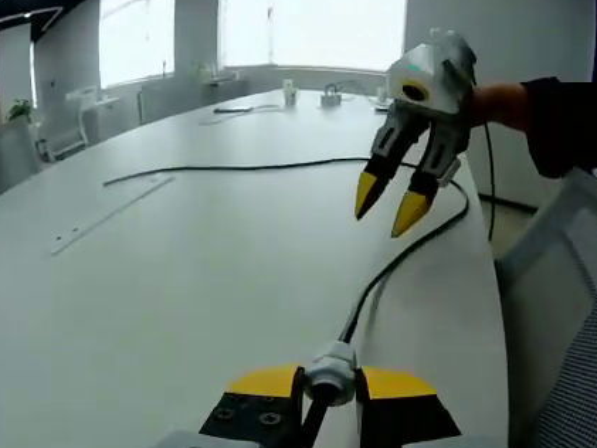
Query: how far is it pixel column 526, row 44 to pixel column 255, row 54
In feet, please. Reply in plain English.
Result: A straight line from pixel column 526, row 44 to pixel column 255, row 54 would be 8.1 ft long.
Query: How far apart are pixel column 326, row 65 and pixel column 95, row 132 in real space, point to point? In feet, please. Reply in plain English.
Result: From pixel column 326, row 65 to pixel column 95, row 132 it is 8.9 ft.
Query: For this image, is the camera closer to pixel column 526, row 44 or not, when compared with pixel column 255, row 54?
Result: Yes.
